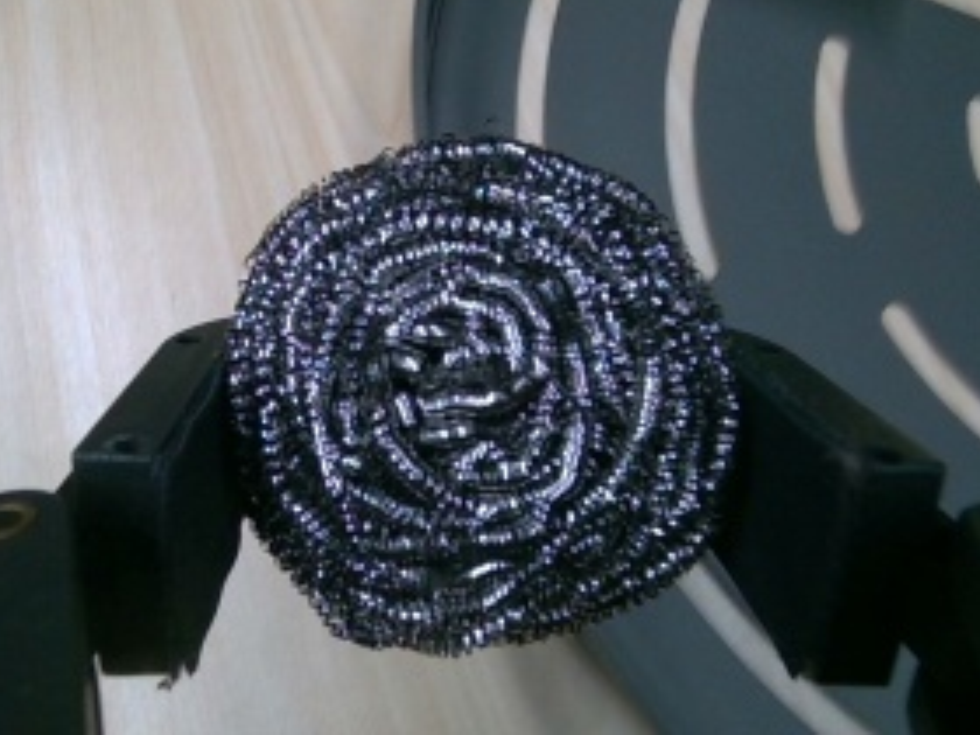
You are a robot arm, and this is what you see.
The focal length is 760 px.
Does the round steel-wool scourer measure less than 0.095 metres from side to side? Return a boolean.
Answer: true
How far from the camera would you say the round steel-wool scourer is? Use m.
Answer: 0.066 metres
